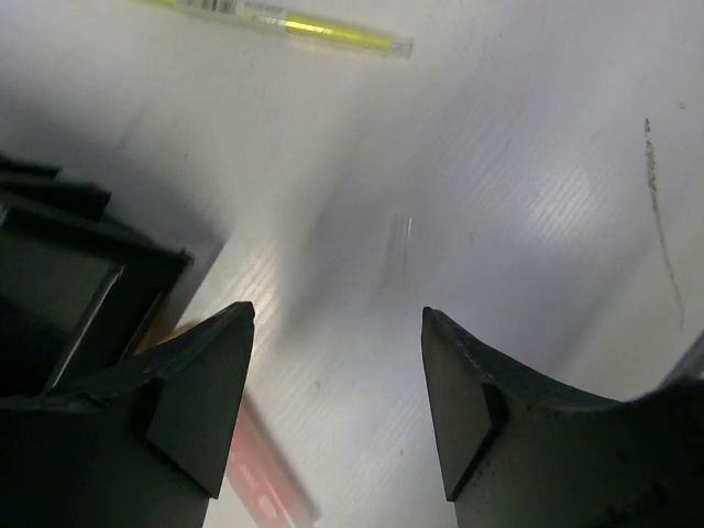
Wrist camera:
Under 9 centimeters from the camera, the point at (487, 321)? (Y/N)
N

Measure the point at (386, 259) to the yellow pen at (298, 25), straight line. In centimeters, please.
10.9

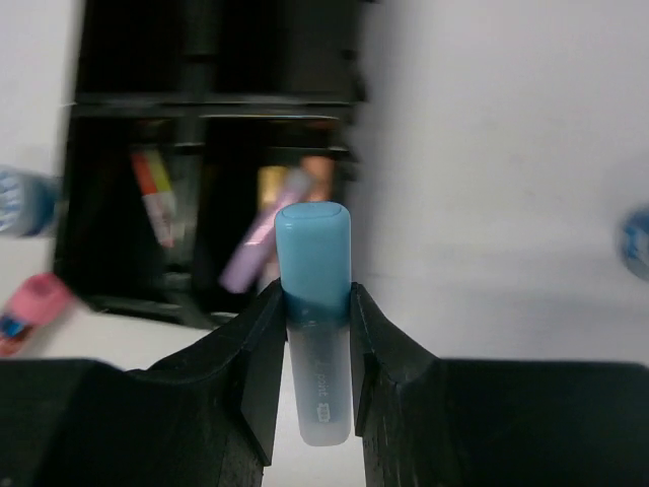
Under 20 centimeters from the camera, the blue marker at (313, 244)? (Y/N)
Y

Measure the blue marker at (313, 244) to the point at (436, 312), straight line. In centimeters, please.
23.5

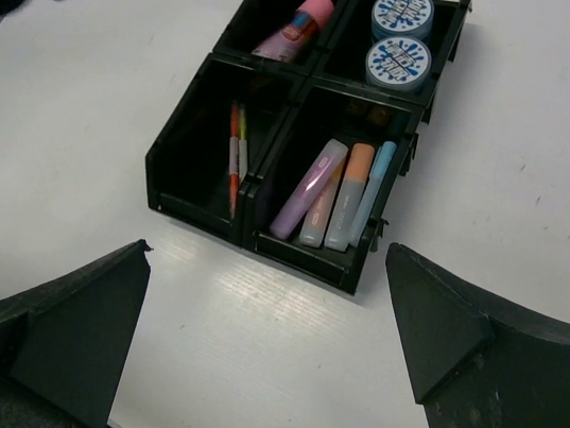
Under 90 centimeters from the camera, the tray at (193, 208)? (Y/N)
Y

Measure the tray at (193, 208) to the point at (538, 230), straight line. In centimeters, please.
33.8

